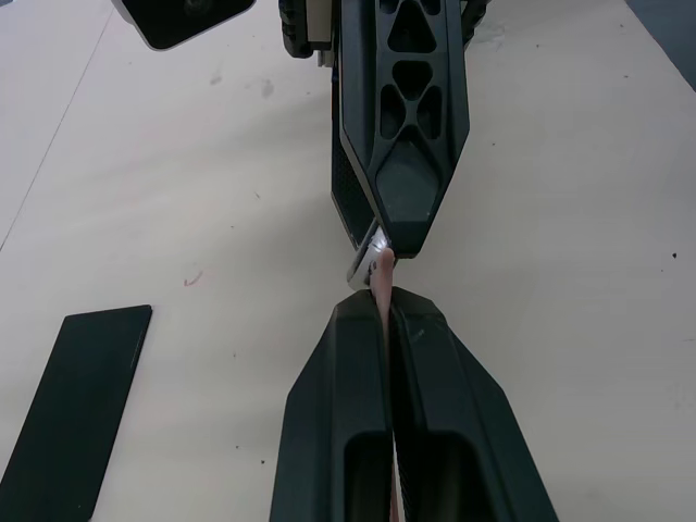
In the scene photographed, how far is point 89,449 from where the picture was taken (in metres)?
0.186

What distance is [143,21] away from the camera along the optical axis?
0.408 ft

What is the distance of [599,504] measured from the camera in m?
0.121

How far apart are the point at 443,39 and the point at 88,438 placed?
21.0 cm

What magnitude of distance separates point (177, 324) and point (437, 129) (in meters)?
0.168

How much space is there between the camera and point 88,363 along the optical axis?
21.2 cm

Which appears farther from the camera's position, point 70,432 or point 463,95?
point 70,432

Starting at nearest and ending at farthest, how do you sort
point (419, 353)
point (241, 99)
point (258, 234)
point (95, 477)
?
point (419, 353) < point (95, 477) < point (258, 234) < point (241, 99)

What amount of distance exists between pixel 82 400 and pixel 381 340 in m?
0.191

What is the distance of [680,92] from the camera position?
0.189m

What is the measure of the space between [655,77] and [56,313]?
0.339m

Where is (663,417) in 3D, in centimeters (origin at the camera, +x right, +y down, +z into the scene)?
(9.8, 4.8, 12.8)

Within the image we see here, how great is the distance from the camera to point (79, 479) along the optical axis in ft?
0.589

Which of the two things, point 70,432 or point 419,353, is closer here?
point 419,353

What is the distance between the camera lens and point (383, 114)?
0.303 ft

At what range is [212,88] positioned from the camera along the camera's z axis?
31.9 centimetres

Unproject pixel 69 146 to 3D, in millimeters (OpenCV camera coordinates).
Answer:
(-225, -93, 346)

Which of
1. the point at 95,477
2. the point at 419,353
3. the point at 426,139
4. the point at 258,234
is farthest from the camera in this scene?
the point at 258,234

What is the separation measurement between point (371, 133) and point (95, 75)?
0.425 m

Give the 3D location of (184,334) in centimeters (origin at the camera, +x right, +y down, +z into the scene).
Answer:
(-7.7, 3.6, 20.6)

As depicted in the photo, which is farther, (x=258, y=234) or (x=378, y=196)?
(x=258, y=234)

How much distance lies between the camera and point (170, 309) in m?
0.217

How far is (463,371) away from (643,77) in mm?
212
